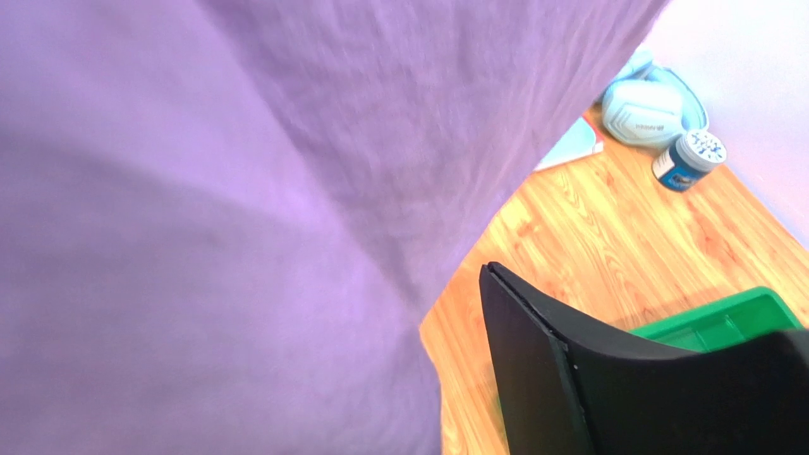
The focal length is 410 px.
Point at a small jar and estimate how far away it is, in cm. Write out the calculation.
Position in the image: (695, 153)
Edge pixels: (674, 141), (701, 177)
Size in the image = √((701 - 674)² + (177 - 141)²) = 45 px
Physical size ≈ 6.5 cm
Distance = focal length · physical size / size in the image = 410 · 6.5 / 45 = 59.2 cm
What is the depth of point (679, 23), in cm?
67.6
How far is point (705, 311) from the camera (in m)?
0.444
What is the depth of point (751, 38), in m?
0.598
